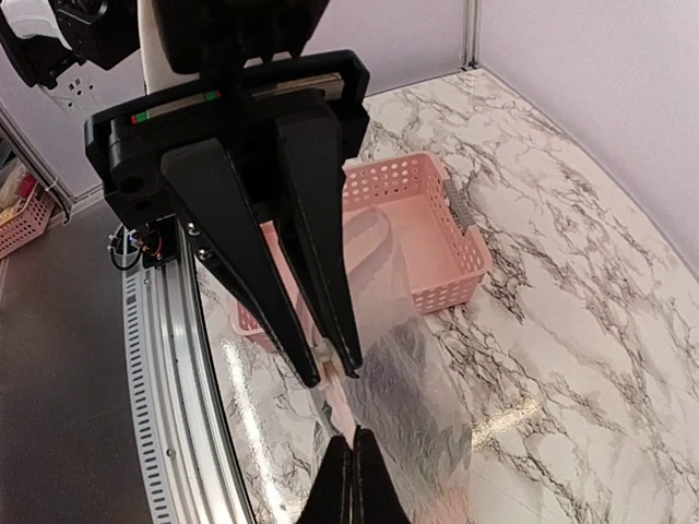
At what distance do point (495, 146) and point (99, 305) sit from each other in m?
0.734

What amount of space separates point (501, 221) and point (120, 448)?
0.629 metres

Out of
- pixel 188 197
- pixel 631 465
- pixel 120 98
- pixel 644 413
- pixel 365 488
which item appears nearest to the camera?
pixel 365 488

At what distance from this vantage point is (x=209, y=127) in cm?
10.1

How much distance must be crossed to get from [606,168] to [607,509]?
56.4cm

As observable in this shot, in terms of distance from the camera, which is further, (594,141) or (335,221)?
(594,141)

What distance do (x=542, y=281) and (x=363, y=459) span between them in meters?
0.467

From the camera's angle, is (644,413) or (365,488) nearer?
(365,488)

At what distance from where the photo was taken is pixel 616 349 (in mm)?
385

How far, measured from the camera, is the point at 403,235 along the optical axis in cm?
52.7

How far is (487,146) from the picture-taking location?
61.2 centimetres

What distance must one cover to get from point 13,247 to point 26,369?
35.0 cm

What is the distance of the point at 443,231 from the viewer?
20.04 inches

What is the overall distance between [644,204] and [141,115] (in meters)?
0.715

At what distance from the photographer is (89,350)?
0.497 meters

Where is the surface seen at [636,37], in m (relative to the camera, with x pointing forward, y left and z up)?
(0.379, -0.450, 0.337)

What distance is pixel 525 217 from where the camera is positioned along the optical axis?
20.36 inches

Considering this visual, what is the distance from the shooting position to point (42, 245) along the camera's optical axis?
0.662m

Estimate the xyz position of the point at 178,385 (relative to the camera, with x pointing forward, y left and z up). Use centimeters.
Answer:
(44.9, 21.4, -16.7)

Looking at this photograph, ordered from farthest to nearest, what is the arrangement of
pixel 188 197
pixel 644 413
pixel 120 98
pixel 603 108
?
pixel 120 98 → pixel 603 108 → pixel 644 413 → pixel 188 197

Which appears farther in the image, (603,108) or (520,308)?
(603,108)

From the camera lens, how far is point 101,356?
489 mm

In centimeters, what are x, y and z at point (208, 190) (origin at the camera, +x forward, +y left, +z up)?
(9.7, 3.6, 1.9)
